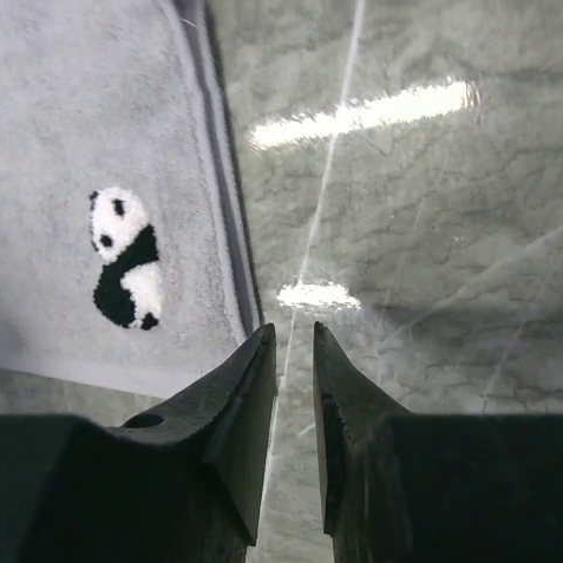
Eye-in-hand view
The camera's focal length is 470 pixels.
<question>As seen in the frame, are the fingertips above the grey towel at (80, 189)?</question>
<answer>no</answer>
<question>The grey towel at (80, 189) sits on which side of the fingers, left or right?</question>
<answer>left</answer>
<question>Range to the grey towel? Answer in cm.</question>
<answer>approx. 22.4 centimetres</answer>
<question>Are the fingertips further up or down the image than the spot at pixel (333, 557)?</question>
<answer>up</answer>
